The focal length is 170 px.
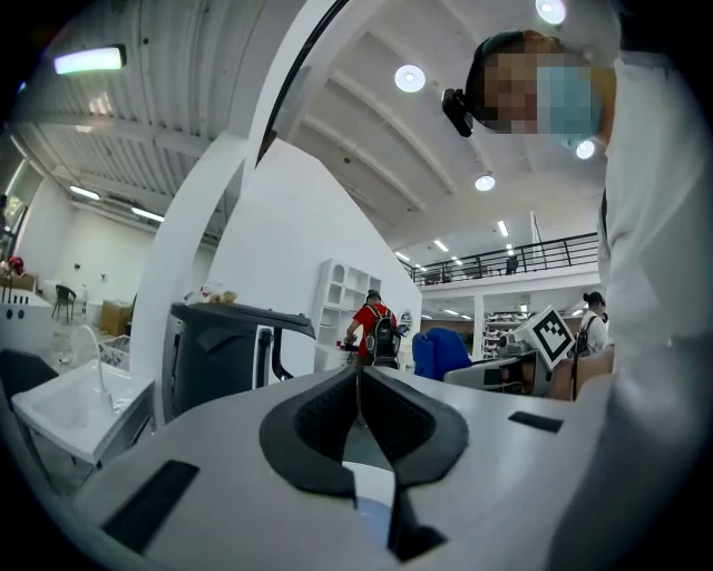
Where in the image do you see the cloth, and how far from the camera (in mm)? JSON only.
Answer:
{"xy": [442, 350], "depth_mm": 202}

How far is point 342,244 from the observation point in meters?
2.591

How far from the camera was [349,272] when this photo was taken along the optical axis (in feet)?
8.045

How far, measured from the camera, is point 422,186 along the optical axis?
5.031 meters

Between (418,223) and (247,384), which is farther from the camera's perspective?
(418,223)

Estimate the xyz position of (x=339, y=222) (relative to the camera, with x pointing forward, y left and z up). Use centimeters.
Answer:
(261.5, 28.4, 99.9)

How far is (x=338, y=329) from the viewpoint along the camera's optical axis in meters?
2.182

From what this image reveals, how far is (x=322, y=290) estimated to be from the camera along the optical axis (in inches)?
84.24

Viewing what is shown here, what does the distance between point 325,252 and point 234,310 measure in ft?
6.149

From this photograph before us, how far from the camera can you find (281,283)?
77.69 inches

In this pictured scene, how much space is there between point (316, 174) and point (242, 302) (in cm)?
228.5

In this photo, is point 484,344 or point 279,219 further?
point 484,344

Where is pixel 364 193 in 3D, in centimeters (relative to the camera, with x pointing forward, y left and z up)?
(555.1, -28.5, 323.1)

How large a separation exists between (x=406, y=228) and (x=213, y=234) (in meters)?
6.218

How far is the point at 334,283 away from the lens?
216.9 cm

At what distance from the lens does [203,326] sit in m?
0.492

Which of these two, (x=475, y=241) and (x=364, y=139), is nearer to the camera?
(x=364, y=139)

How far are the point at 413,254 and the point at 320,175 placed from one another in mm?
5190

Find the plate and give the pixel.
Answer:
(373, 520)
